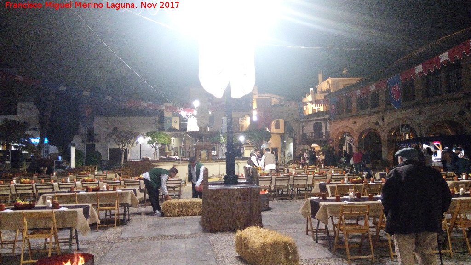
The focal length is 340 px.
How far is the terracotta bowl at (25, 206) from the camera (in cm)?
531.2
